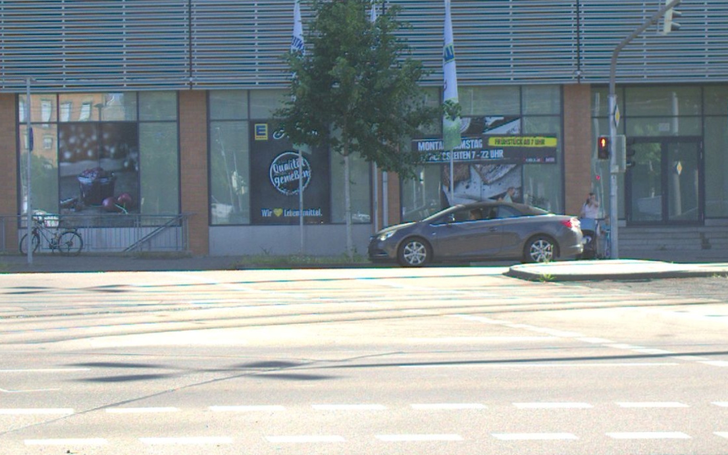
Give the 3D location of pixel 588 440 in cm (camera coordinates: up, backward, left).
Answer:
(-126, -1352, -134)

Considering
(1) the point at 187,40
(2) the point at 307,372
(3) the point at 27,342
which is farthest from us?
(1) the point at 187,40

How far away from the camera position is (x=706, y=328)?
2310 centimetres

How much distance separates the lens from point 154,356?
19.5 metres

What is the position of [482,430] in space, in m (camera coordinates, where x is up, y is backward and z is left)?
(-1.24, -13.86, -0.73)

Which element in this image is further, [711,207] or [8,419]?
[711,207]

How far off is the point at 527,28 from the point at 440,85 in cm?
856

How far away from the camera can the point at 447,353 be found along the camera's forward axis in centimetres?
2031

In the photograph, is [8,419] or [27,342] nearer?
[8,419]

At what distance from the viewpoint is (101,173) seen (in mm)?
63190

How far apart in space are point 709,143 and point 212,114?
47.0 ft

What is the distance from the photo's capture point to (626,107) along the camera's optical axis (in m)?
65.1

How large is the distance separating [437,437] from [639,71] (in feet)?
163

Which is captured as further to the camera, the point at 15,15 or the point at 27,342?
the point at 15,15

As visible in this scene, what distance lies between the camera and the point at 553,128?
63207mm

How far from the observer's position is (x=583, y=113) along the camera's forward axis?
207 ft

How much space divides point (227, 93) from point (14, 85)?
5.95 meters

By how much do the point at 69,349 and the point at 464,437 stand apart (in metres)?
7.80

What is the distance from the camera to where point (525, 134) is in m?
63.1

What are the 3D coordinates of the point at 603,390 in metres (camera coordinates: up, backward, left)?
(-1.18, -16.54, -1.75)

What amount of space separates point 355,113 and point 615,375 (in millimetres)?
36767

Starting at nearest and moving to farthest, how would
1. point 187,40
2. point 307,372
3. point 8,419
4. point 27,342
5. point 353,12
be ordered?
1. point 8,419
2. point 307,372
3. point 27,342
4. point 353,12
5. point 187,40

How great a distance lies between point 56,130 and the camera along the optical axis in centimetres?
5601
